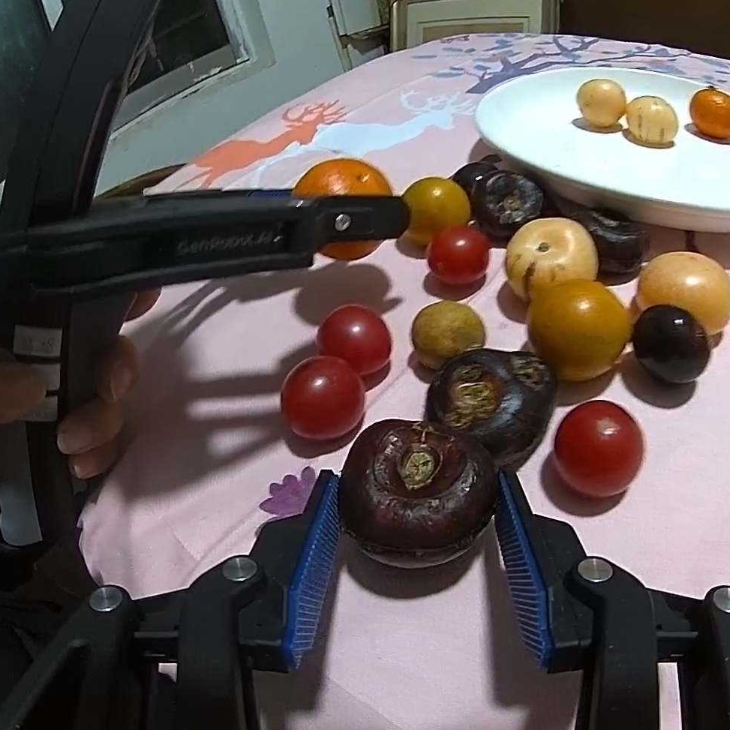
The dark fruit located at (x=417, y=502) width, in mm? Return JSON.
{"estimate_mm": 40}
